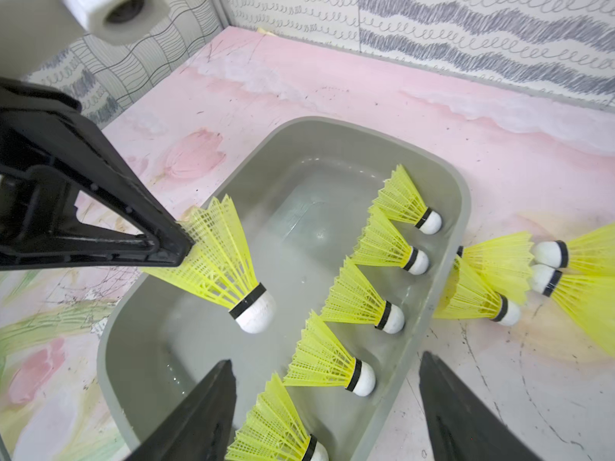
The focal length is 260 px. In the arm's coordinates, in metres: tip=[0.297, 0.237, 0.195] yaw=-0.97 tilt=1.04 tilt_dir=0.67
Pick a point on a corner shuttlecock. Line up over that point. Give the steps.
Corner shuttlecock: pixel (356, 304)
Where the gripper would land: (349, 392)
Gap right in the picture ≈ 0.010 m
Gap up in the picture ≈ 0.064 m
Picture right, in the arm's axes = (cos(yaw), sin(yaw)) = (cos(-0.97), sin(-0.97)) = (0.565, -0.825)
Picture up, in the arm's axes = (-sin(yaw), cos(yaw)) = (0.825, 0.565)
Move = gap right × picture right + gap up × picture up = 0.010 × (0.565, -0.825) + 0.064 × (0.825, 0.565) = (0.058, 0.028) m
Target = tip + move = (0.297, 0.237) + (0.058, 0.028) = (0.355, 0.265) m
Distance to move = √(0.058² + 0.028²) = 0.064 m
Lined up already (within 0.02 m)? 0.064 ≥ 0.02, so no
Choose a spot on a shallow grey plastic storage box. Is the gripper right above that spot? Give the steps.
Shallow grey plastic storage box: pixel (304, 186)
Where the gripper would land: (349, 392)
Gap right in the picture ≈ -0.054 m
Gap up in the picture ≈ 0.232 m
Picture right, in the arm's axes = (cos(yaw), sin(yaw)) = (cos(-0.97), sin(-0.97)) = (0.565, -0.825)
Picture up, in the arm's axes = (-sin(yaw), cos(yaw)) = (0.825, 0.565)
Move = gap right × picture right + gap up × picture up = -0.054 × (0.565, -0.825) + 0.232 × (0.825, 0.565) = (0.161, 0.176) m
Target = tip + move = (0.297, 0.237) + (0.161, 0.176) = (0.458, 0.413) m
Distance to move = √(0.161² + 0.176²) = 0.239 m
Lined up (within 0.02 m)? 0.239 ≥ 0.02, so no
